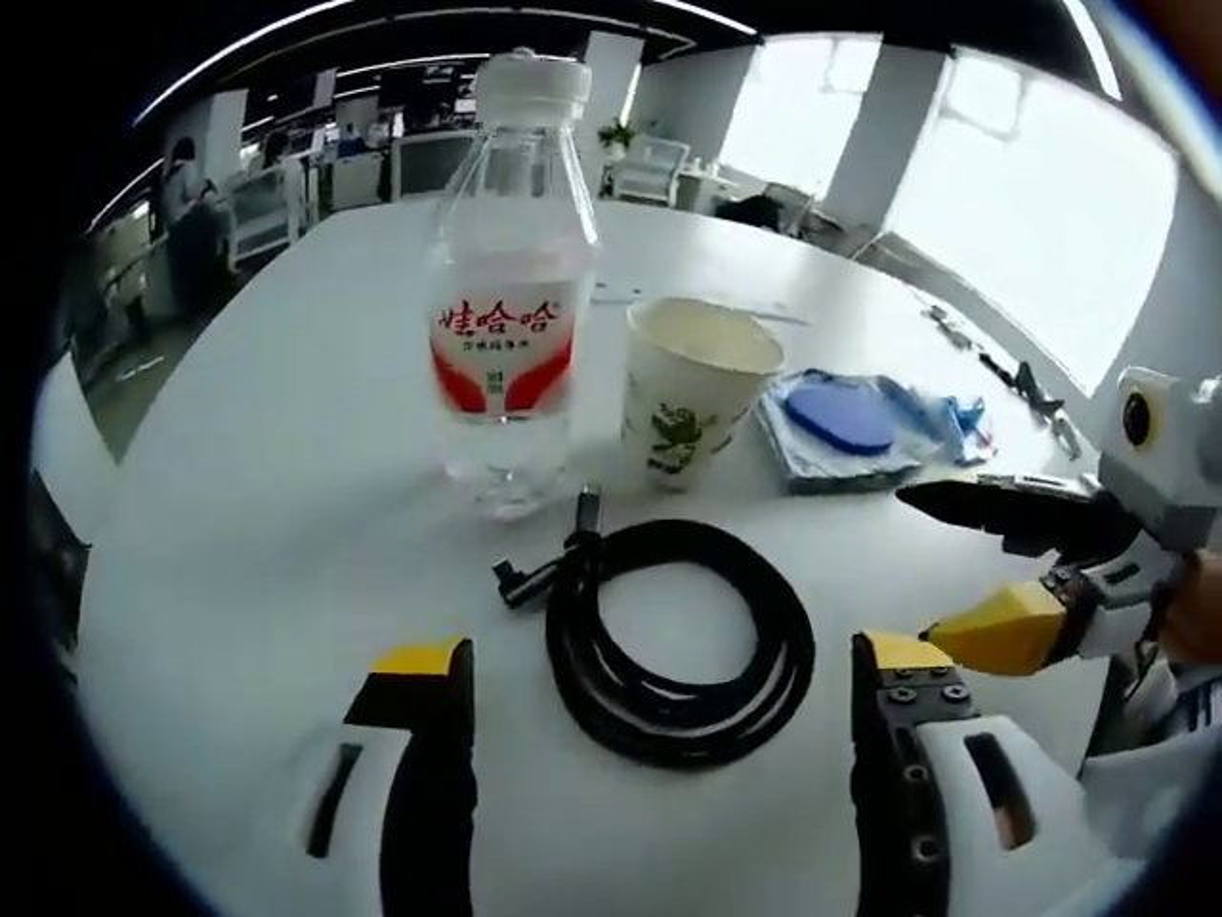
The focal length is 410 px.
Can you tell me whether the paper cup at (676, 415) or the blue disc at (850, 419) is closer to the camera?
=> That's the paper cup.
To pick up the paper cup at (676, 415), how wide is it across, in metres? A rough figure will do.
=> I'd say 0.06 m.
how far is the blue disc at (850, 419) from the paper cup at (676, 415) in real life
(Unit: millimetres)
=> 184 mm
